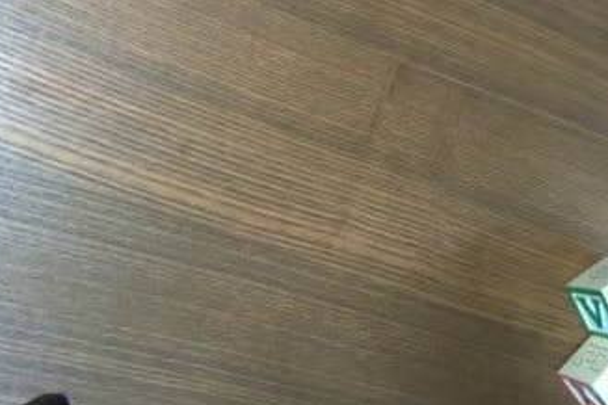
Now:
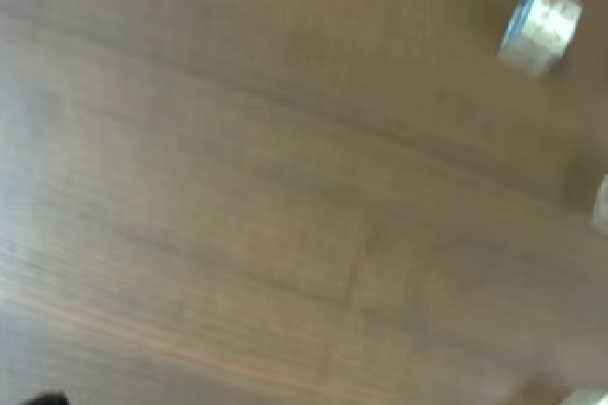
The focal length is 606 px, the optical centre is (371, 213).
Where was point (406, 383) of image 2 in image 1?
[427, 240]
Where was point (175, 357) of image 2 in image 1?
[181, 203]
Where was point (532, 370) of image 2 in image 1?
[562, 232]
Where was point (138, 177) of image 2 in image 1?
[132, 1]
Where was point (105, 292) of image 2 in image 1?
[101, 131]
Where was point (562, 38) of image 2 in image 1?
out of view
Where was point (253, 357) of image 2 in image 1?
[265, 206]
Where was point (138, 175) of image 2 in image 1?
out of view
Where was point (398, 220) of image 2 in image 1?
[426, 62]
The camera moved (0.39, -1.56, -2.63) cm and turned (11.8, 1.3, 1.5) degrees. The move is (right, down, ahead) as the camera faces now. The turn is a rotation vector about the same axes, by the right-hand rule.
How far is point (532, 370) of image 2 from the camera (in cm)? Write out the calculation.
Match in image 1: (562, 232)
Lens distortion: small
Without the rotation = (562, 232) rotated by (-11.8, -1.3, -1.5) degrees = (554, 354)
Disparity in x = 554 - 532 = 22 px
Pixels from centre = 554 - 371 = 183 px
Depth = (focal length * move right - pixels from centre * move ahead) / disparity = (606 * 0.39 - 183 * (-2.63)) / 22 = (236.34 - (-481.29)) / 22 = 717.63 / 22 = 32.6 cm
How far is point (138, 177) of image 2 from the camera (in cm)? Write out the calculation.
Match in image 1: (132, 1)
Lens distortion: small
Without the rotation = (132, 1) rotated by (-11.8, -1.3, -1.5) degrees = (124, 138)
Disparity in y = 138 - 177 = -39 px
Pixels from centre = 138 - 213 = -75 px
Depth = (focal length * move down - pixels from centre * move ahead) / disparity = (606 * (-1.56) - (-75) * (-2.63)) / (-39) = (-945.36 - 197.25) / (-39) = -1142.61 / (-39) = 29.3 cm
